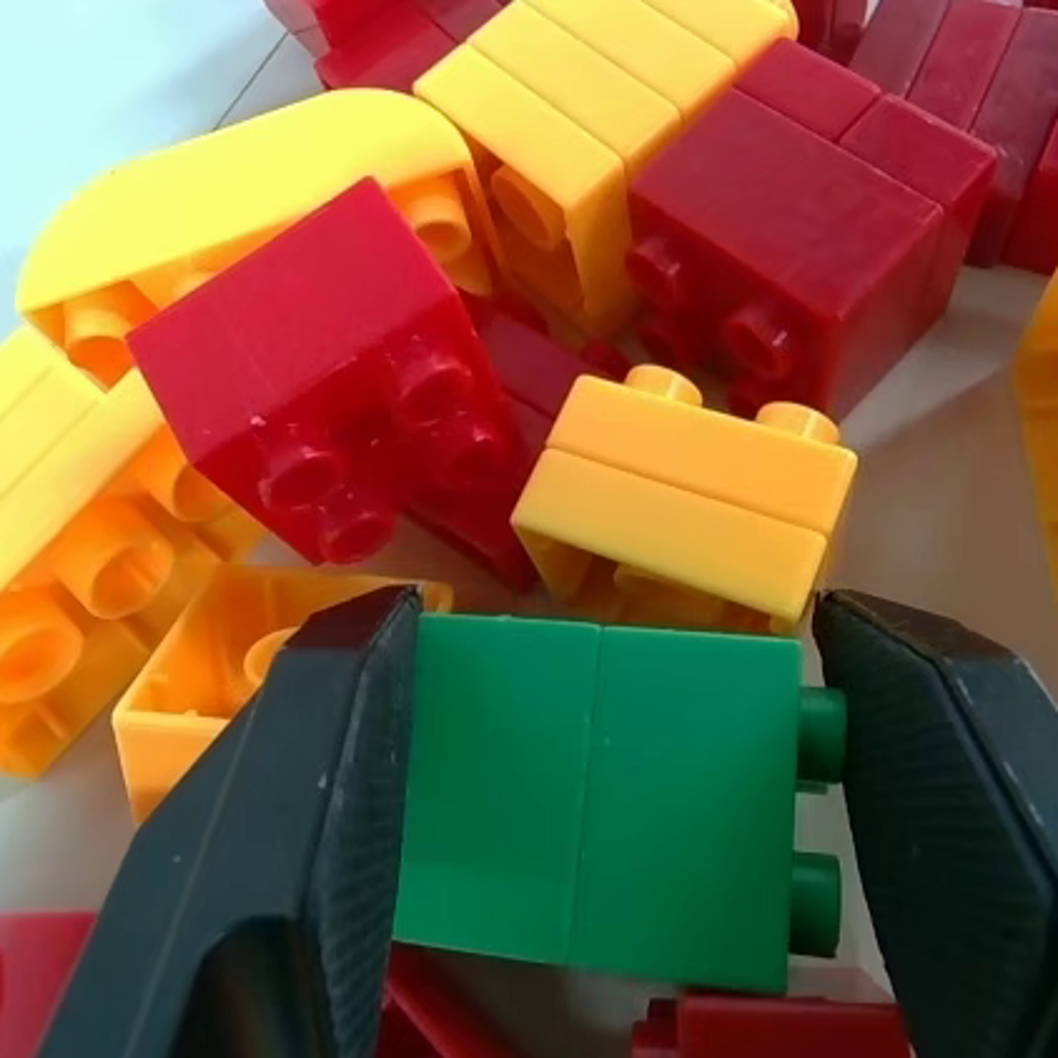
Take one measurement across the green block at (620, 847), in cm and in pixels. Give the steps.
Real size ≈ 3.1 cm
Opposite edges: (611, 971), (638, 629)
Apparent size = √((638 − 611)² + (971 − 629)²) = 343 px
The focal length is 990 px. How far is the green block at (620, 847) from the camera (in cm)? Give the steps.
Distance = focal length × real size ÷ apparent size = 990 × 3.1 ÷ 343 = 8.9 cm
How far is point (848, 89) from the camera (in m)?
0.12
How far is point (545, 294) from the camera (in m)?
0.13
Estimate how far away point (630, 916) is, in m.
0.09
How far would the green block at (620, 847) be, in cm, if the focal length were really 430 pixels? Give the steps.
Distance = focal length × real size ÷ apparent size = 430 × 3.1 ÷ 343 = 3.9 cm
